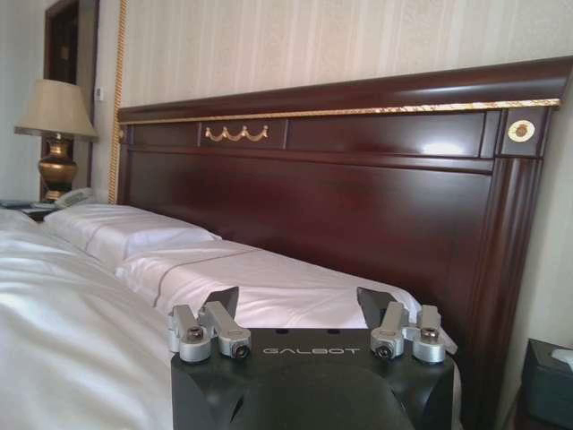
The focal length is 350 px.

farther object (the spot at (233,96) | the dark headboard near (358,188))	the spot at (233,96)
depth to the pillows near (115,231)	117 centimeters
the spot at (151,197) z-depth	170 centimeters
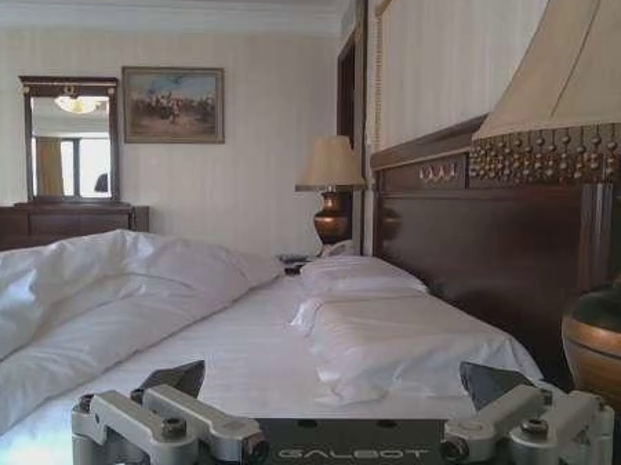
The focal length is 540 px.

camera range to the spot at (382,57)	286 centimeters
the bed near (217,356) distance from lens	132 centimeters
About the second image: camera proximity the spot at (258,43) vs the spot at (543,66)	the spot at (543,66)
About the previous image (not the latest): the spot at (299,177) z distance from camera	109 centimeters
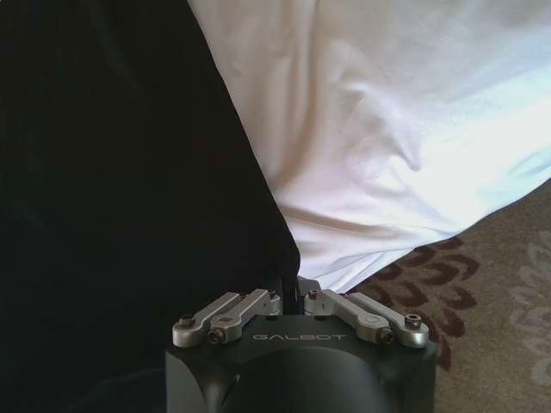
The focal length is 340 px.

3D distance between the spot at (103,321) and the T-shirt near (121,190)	11 centimeters
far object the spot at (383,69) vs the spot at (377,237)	the spot at (377,237)
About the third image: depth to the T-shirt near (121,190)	26 centimeters
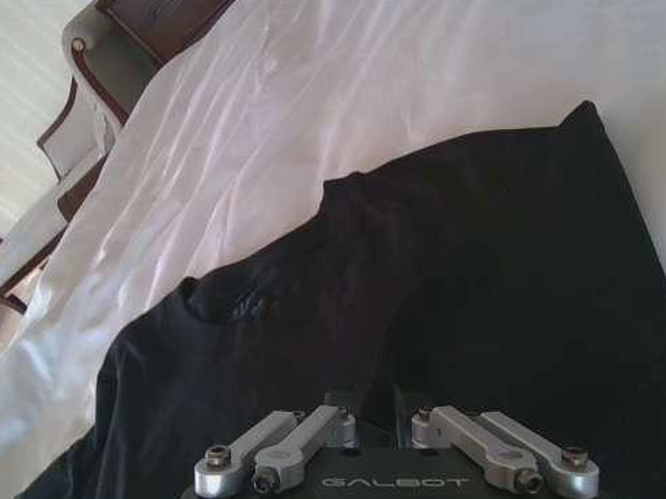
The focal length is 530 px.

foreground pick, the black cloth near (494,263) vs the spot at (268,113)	the black cloth near (494,263)
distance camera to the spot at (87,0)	305 centimeters
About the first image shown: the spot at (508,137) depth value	70 centimeters
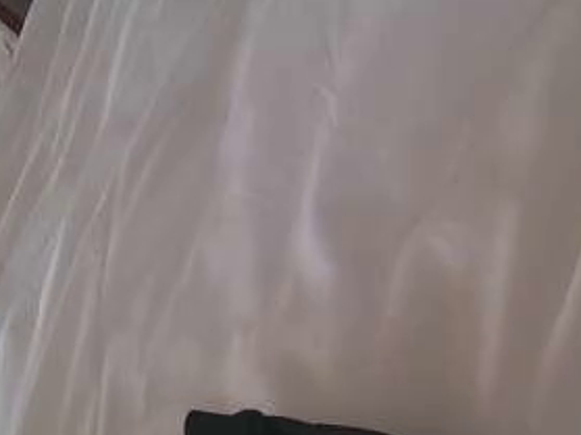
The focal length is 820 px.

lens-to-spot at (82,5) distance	104 centimeters
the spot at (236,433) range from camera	26 centimeters
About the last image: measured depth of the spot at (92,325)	45 centimeters
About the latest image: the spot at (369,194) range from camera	30 centimeters
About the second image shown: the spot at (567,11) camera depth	51 centimeters
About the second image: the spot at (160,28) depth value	428 centimeters
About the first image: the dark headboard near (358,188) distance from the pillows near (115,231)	81 centimeters
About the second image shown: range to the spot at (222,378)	116 centimeters
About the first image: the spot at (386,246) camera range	90 centimeters
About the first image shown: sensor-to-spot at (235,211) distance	129 centimeters
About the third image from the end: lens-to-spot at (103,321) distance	27 centimeters
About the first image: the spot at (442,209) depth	81 centimeters
